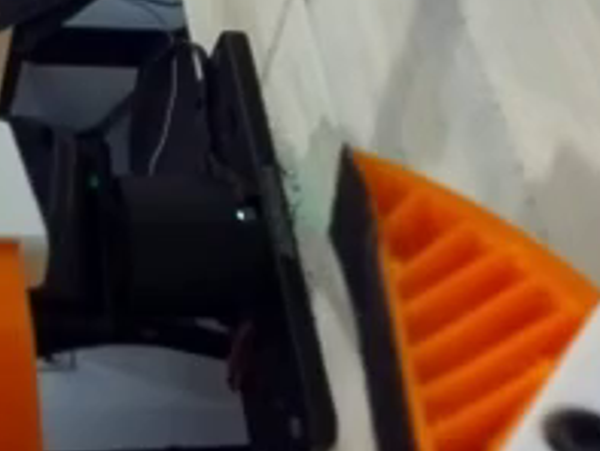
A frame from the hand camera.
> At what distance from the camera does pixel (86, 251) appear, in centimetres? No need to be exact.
43 centimetres from the camera.
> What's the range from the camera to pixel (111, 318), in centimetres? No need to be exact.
Approximately 45 centimetres.
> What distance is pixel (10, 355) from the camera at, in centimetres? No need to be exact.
Around 17 centimetres.
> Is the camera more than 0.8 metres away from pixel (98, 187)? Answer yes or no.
no
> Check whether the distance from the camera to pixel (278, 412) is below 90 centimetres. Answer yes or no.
yes
